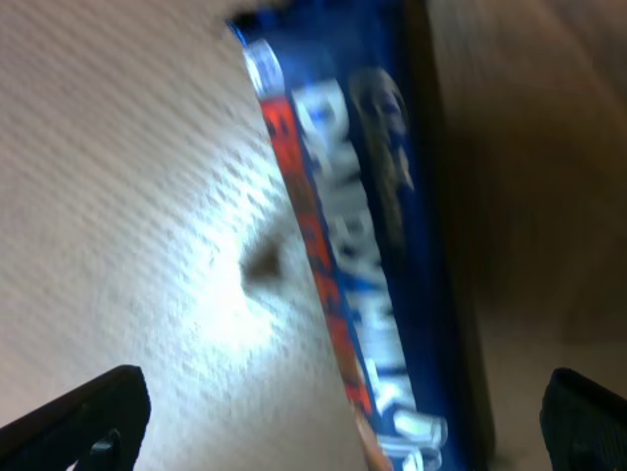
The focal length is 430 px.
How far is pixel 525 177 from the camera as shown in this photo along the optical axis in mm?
92

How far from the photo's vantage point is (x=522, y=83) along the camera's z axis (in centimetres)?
8.7

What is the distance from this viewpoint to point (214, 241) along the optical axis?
120mm

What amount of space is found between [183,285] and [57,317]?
0.168 ft

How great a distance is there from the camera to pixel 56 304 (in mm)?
144

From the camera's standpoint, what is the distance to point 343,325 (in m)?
0.097

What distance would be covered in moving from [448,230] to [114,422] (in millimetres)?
81

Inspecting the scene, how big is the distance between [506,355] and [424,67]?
2.90 inches

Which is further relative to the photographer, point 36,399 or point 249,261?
point 36,399

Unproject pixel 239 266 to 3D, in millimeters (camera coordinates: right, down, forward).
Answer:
(-20, 9, 120)

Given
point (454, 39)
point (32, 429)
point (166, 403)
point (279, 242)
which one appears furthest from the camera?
point (166, 403)

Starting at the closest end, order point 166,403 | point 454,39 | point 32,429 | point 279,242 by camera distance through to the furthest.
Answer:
point 32,429 → point 454,39 → point 279,242 → point 166,403

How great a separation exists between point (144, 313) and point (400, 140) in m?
0.096

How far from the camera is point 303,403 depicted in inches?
5.14

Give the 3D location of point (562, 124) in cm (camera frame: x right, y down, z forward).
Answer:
(5.2, -2.3, 8.7)

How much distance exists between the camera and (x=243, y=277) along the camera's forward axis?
0.121 meters

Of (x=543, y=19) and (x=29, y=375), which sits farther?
(x=29, y=375)

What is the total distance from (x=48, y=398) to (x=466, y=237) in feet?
0.514

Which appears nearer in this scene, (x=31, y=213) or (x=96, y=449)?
(x=96, y=449)

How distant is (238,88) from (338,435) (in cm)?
10.3

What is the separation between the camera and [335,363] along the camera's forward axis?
4.83 inches

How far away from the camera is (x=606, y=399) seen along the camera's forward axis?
0.073 meters

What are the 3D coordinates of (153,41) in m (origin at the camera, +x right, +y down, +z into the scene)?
(-0.038, -0.046, 0.106)
